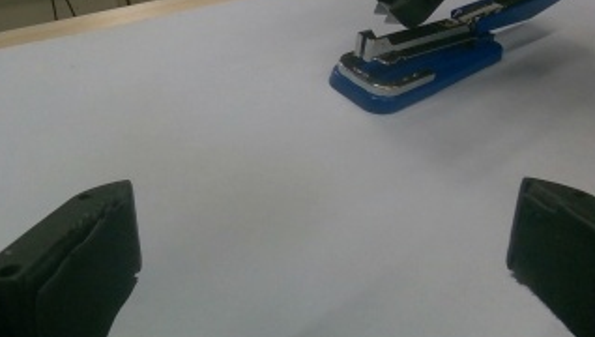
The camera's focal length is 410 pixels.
How far off is the stapler at (420, 62) from whoever took this picture? No need to be exact. Spell it out.
Twenty-seven centimetres.

Distance from camera to the metal magazine at (410, 38): does it exceed 40 centimetres? Answer yes or no.
No.

checking depth order, the spot at pixel (38, 79) or the spot at pixel (60, 279) nearer the camera?
The spot at pixel (60, 279).

What depth would a depth sensor at the camera report for the spot at pixel (193, 261)? No need to be exact. Spell it out.
Seventeen centimetres.

How far off is the spot at pixel (270, 319) from whoever took this picture? No need to be exact. Spell it out.
Fifteen centimetres.

Is the spot at pixel (88, 68) set back farther from the camera than the spot at pixel (79, 141)? Answer yes or no.
Yes.

What's the range from the camera to the spot at pixel (509, 126)? No need to be exact. Spell it out.
Twenty-five centimetres.

